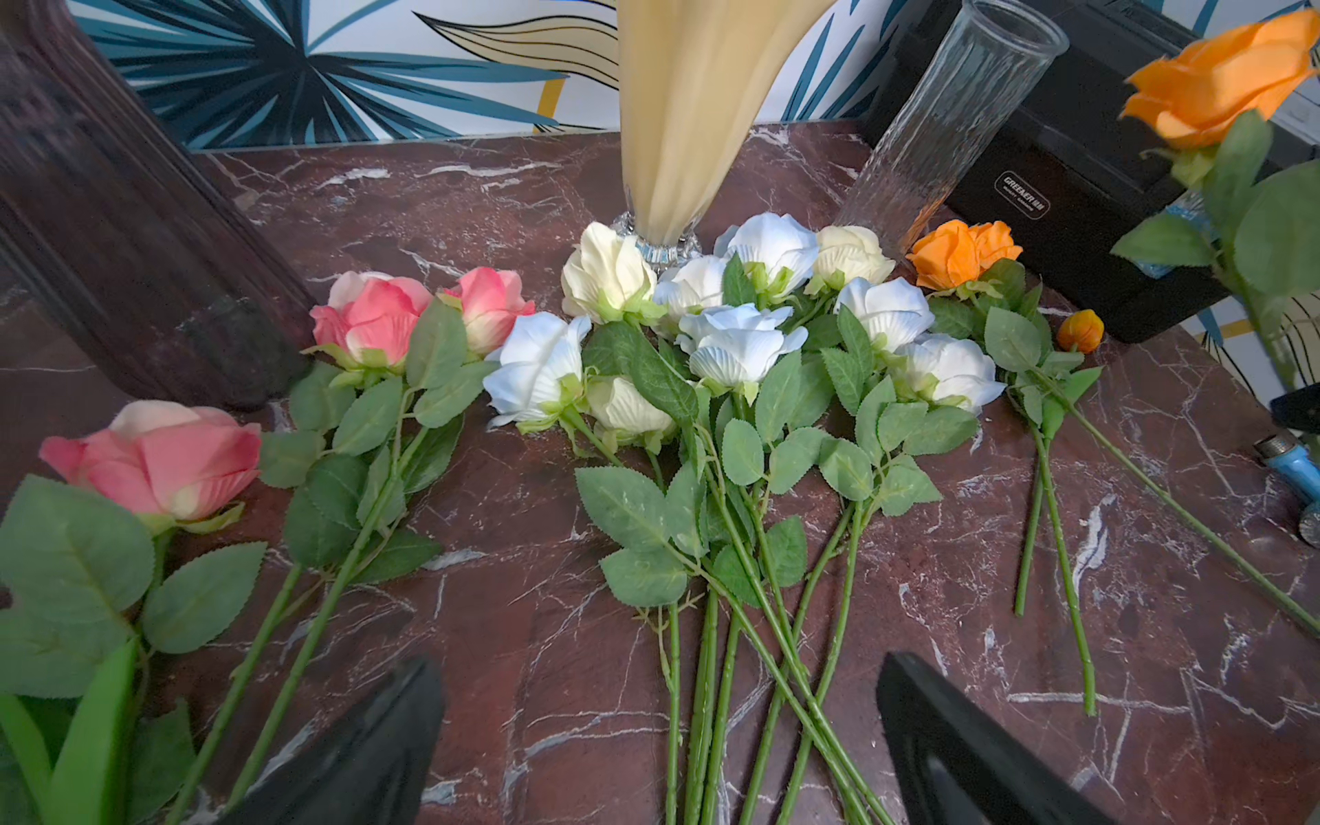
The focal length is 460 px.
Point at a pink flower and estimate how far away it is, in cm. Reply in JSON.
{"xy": [488, 293], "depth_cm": 31.2}
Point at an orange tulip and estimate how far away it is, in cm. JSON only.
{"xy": [1083, 328], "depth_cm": 46.6}
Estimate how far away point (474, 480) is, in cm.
29.9
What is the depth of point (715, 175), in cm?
32.4
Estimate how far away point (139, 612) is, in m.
0.224
